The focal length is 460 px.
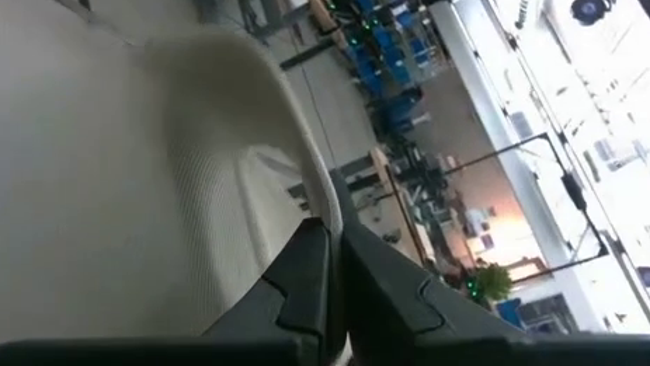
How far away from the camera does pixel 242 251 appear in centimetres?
15.4

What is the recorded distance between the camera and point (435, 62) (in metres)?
5.181

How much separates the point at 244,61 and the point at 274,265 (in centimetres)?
7.3

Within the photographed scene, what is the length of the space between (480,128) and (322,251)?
5.241 meters

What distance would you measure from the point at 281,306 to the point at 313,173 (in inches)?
1.81

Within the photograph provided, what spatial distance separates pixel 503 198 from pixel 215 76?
4.854m

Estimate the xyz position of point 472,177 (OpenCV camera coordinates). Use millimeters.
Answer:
(1489, -64, 4739)

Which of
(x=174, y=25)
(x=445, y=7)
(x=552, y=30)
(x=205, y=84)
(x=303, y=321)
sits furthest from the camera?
(x=445, y=7)

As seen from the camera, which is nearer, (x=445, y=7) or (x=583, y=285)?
(x=583, y=285)

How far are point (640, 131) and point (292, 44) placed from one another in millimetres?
2959

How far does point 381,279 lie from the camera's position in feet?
0.252

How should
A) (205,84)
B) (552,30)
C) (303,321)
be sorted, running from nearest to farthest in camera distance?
(303,321), (205,84), (552,30)

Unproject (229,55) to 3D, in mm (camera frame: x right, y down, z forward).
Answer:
(-28, -38, 132)

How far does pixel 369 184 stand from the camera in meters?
3.231

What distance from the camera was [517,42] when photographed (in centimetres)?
479.1

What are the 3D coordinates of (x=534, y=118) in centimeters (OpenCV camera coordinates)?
(215.3, -67.3, 480.5)

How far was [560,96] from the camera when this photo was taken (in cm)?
460.6

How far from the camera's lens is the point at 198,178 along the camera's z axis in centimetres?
14.9

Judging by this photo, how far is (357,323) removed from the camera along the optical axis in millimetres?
91

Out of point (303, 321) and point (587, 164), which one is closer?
point (303, 321)

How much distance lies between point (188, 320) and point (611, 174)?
472.5 cm

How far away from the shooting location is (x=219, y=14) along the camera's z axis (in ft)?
11.086
